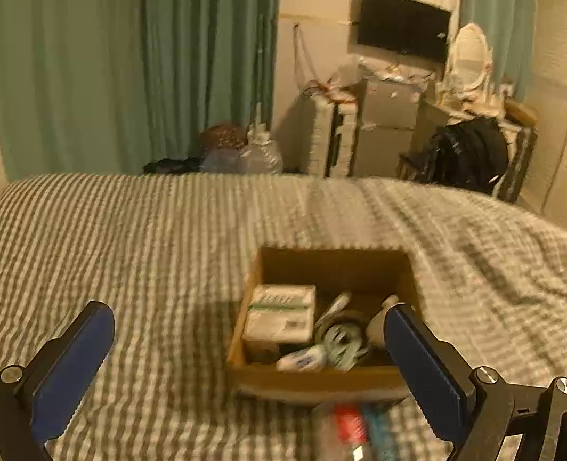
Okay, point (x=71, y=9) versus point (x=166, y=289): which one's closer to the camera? Point (x=166, y=289)
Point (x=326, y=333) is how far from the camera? 43.9 cm
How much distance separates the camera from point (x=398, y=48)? 200.3 cm
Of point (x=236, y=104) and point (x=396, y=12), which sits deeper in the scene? Point (x=236, y=104)
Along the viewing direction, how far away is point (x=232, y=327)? 46.6 cm
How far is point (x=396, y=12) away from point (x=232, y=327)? 233.1 cm
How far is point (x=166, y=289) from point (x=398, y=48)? 229.2 cm
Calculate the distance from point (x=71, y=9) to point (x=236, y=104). 150.3 cm
